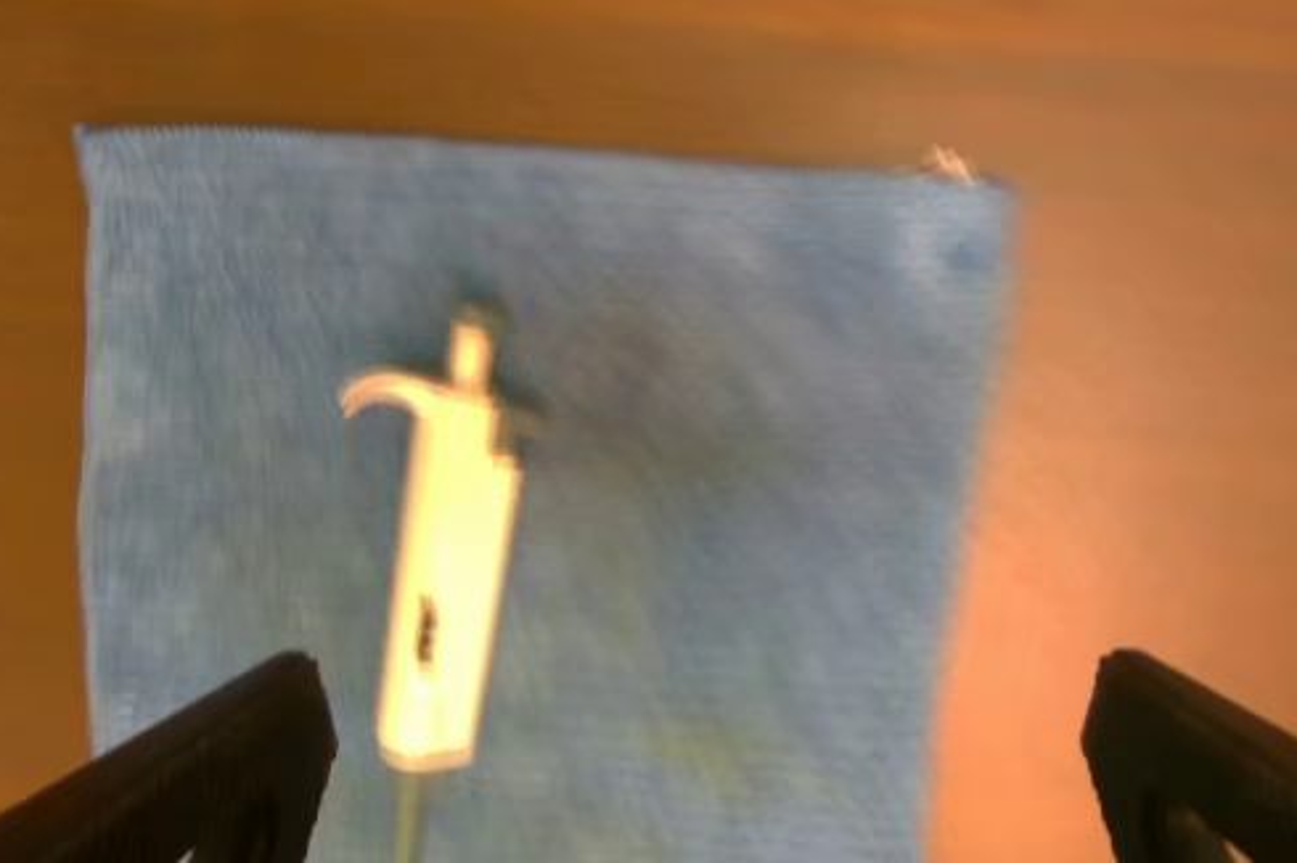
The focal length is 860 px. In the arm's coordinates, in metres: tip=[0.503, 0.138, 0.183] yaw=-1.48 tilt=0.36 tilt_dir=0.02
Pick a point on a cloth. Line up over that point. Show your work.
Cloth: at (731, 414)
Where the gripper would land: (707, 441)
Gap right in the image ≈ 0.008 m
Gap up in the image ≈ 0.009 m
Image right, in the arm's axes = (cos(yaw), sin(yaw)) = (cos(-1.48), sin(-1.48)) = (0.091, -0.996)
Image up, in the arm's axes = (-sin(yaw), cos(yaw)) = (0.996, 0.091)
Move = gap right × image right + gap up × image up = 0.008 × (0.091, -0.996) + 0.009 × (0.996, 0.091) = (0.010, -0.007) m
Target = tip + move = (0.503, 0.138) + (0.010, -0.007) = (0.513, 0.131) m
Distance to move = √(0.010² + (-0.007)²) = 0.012 m
Lined up to begin with (within 0.02 m)? 0.012 < 0.02, so yes
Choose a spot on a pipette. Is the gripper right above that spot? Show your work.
Pipette: at (446, 583)
Where the gripper would land: (707, 441)
Gap right in the image ≈ -0.080 m
Gap up in the image ≈ -0.042 m
Image right, in the arm's axes = (cos(yaw), sin(yaw)) = (cos(-1.48), sin(-1.48)) = (0.091, -0.996)
Image up, in the arm's axes = (-sin(yaw), cos(yaw)) = (0.996, 0.091)
Move = gap right × image right + gap up × image up = -0.080 × (0.091, -0.996) + (-0.042) × (0.996, 0.091) = (-0.049, 0.076) m
Target = tip + move = (0.503, 0.138) + (-0.049, 0.076) = (0.454, 0.214) m
Distance to move = √((-0.049)² + 0.076²) = 0.090 m
Lined up (within 0.02 m)? 0.090 ≥ 0.02, so no
